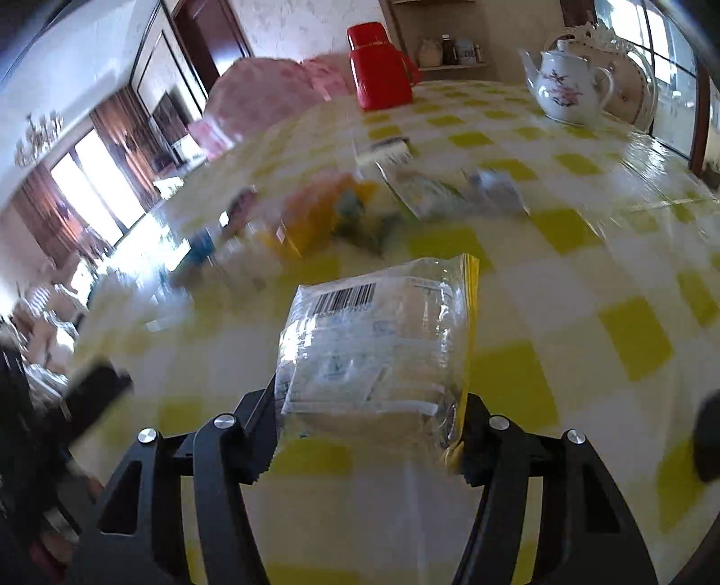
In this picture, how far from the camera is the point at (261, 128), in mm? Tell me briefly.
It's about 1022 mm away.
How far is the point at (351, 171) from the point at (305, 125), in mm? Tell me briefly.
Around 431 mm, point to point.
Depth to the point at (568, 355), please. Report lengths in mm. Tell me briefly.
That's 130 mm.
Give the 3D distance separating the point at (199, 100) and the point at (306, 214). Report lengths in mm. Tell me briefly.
2971 mm or so.
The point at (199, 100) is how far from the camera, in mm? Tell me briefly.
Approximately 1871 mm.
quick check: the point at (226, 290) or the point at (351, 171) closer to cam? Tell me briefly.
Going with the point at (226, 290).
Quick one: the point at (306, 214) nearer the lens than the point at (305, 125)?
yes
